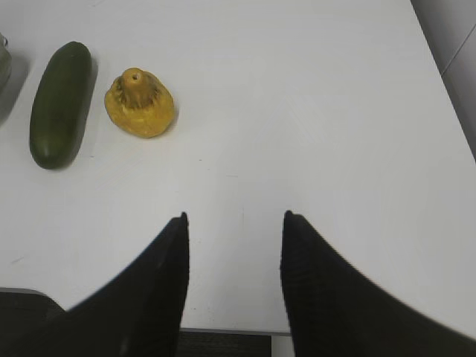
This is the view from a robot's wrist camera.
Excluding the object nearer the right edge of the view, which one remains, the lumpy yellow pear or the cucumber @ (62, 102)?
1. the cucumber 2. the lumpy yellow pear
1. the cucumber
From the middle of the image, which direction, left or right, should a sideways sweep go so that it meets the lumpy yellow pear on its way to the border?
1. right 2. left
2. left
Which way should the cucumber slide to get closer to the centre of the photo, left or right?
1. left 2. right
2. right
